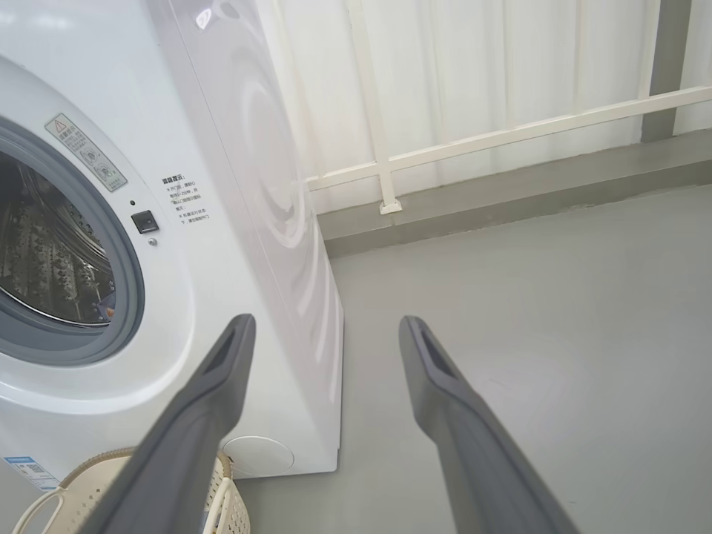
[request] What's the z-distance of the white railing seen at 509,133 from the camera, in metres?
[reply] 1.233 m.
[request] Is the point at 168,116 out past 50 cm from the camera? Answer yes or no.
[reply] No.
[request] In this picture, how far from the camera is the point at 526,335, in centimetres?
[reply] 76.6 cm.
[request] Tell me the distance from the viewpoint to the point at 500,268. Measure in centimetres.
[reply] 99.6 cm.
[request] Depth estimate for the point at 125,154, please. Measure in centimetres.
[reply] 31.4 cm.
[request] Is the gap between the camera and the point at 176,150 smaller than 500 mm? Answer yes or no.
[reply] Yes.
